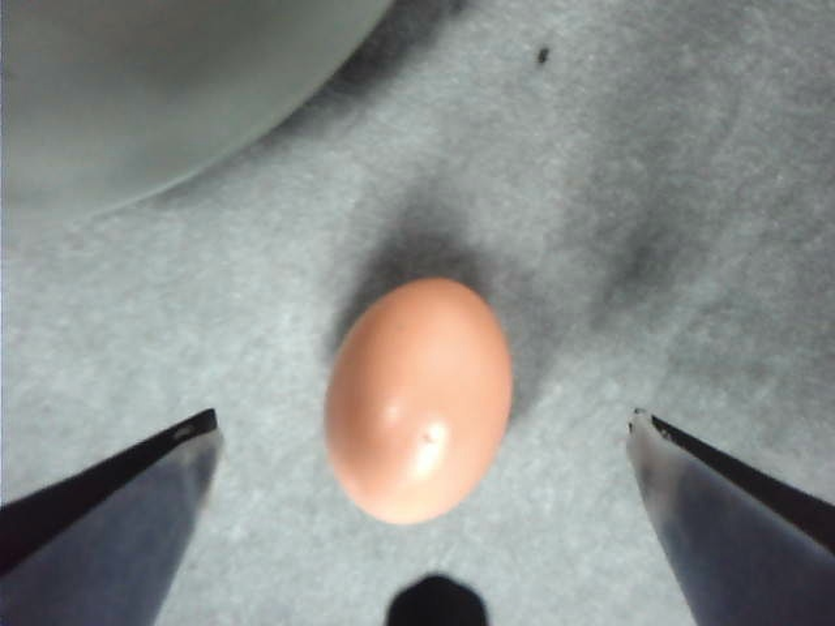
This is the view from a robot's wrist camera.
The side offset from the fingertips to the egg at (422, 378) works out to 0.001m left.
Measured in the wrist cam image, the egg at (422, 378)'s vertical distance from the end effector's aim line is 0.013m up.
